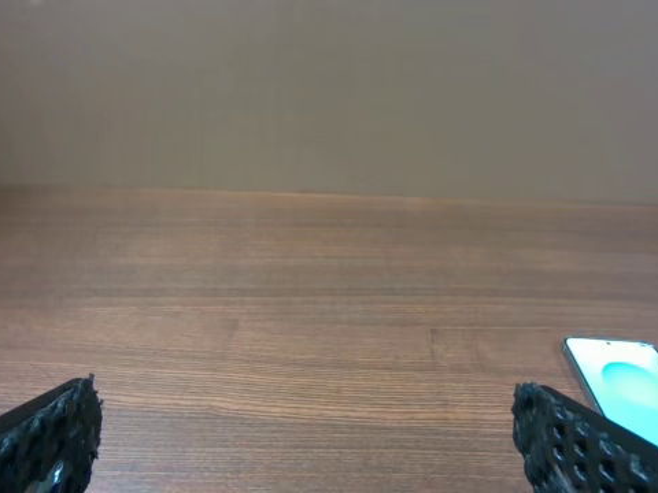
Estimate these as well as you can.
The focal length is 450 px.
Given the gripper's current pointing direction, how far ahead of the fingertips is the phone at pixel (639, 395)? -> 6.5 inches
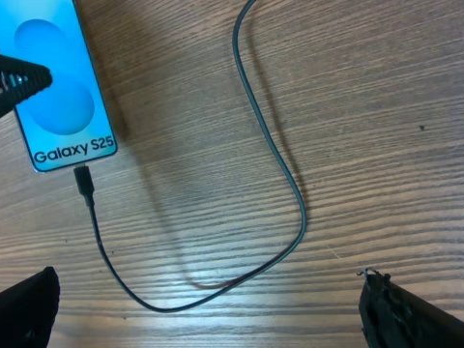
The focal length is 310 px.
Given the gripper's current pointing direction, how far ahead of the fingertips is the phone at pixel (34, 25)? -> 7.9 inches
